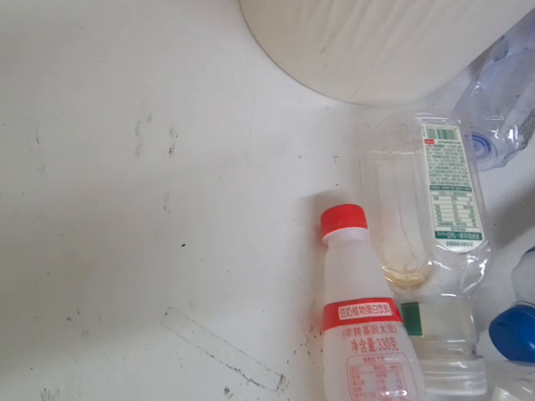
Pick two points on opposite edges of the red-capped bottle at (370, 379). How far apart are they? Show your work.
Physical size ≈ 5.0 cm
Opposite edges: (324, 381), (420, 377)
Size in pixels = √((420 - 324)² + (381 - 377)²) = 96 px
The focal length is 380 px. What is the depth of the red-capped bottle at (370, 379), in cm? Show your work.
Depth = focal length × physical size / size in pixels = 380 × 5.0 / 96 = 19.8 cm
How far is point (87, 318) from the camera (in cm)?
24.0
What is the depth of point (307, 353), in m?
0.248
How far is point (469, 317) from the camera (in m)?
0.225
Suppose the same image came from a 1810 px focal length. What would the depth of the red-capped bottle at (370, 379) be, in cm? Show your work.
Depth = focal length × physical size / size in pixels = 1810 × 5.0 / 96 = 94.3 cm
